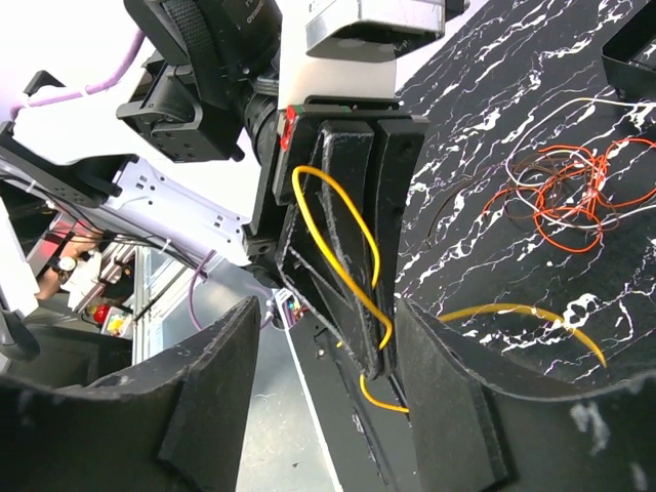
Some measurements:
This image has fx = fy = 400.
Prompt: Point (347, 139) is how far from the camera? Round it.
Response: 16 cm.

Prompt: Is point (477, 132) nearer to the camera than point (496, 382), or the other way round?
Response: Point (496, 382).

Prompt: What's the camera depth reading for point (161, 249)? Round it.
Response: 87 cm.

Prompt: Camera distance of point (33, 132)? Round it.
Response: 37 cm.

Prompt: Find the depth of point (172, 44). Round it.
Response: 21 cm.

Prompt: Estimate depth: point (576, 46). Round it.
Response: 56 cm.

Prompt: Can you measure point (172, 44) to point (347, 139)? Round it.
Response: 13 cm.

